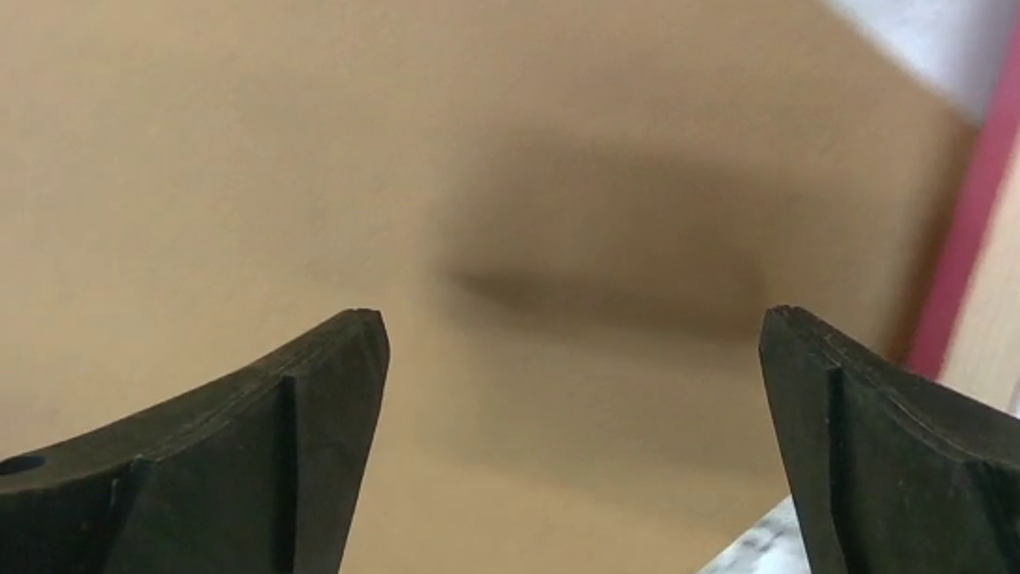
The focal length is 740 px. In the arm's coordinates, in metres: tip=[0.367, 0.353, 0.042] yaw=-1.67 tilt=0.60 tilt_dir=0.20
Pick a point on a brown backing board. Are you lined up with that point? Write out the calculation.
Brown backing board: pixel (339, 57)
Spot straight below the gripper: (596, 283)
Error right in the picture ≈ -0.057 m
Error up in the picture ≈ 0.052 m
Picture right, in the arm's axes = (cos(yaw), sin(yaw)) = (cos(-1.67), sin(-1.67)) = (-0.099, -0.995)
Picture up, in the arm's axes = (-sin(yaw), cos(yaw)) = (0.995, -0.099)
Move = error right × picture right + error up × picture up = -0.057 × (-0.099, -0.995) + 0.052 × (0.995, -0.099) = (0.057, 0.052) m
Goal = tip + move = (0.367, 0.353) + (0.057, 0.052) = (0.424, 0.405) m
Length of the move = √(0.057² + 0.052²) = 0.077 m
Lined up (within 0.02 m)? 0.077 ≥ 0.02, so no
